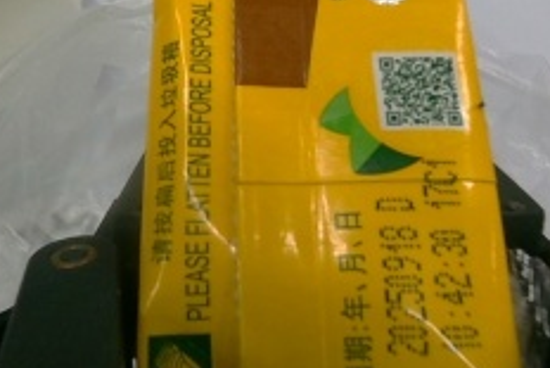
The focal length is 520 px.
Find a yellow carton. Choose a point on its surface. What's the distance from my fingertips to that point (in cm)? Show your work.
Where the fingertips would meet: at (317, 181), depth ≈ 11.2 cm
Yellow carton: at (328, 316), depth ≈ 6.6 cm
Ahead = object depth − fingertip depth = 6.6 − 11.2 = -4.6 cm
Right of the fingertips ≈ -0.2 cm
Down from the fingertips ≈ 1.5 cm
Straight-line distance = √(ahead² + right² + down²) = √((-4.6)² + (-0.2)² + 1.5²) = 4.8 cm
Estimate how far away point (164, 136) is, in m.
0.076
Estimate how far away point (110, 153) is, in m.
0.214
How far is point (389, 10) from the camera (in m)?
0.078
